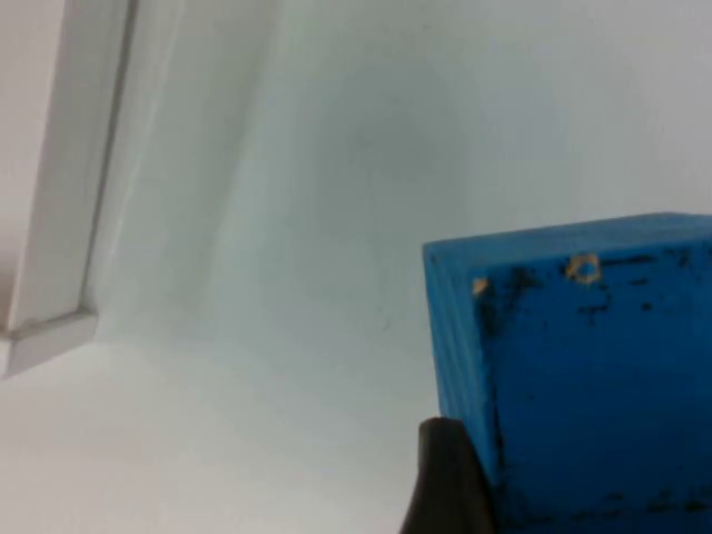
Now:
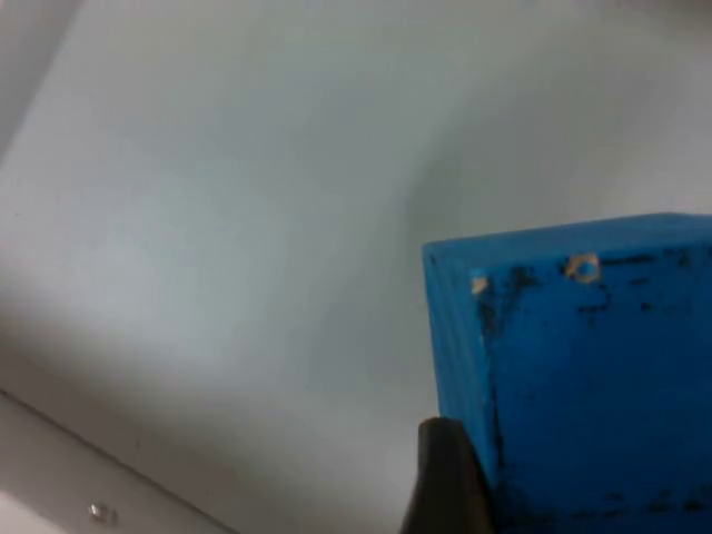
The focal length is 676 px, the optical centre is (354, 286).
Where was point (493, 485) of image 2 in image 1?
on the gripper
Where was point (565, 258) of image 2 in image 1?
on the gripper
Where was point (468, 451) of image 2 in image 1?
on the gripper
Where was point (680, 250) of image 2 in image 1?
on the gripper
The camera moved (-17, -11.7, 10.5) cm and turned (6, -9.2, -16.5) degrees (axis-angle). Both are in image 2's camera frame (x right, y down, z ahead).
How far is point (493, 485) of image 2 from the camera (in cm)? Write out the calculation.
In image 1: it moves with the camera, so can't triangulate
Depth by eye ≈ 9.7 cm
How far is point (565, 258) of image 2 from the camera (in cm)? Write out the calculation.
In image 1: it moves with the camera, so can't triangulate
Depth by eye ≈ 9.6 cm
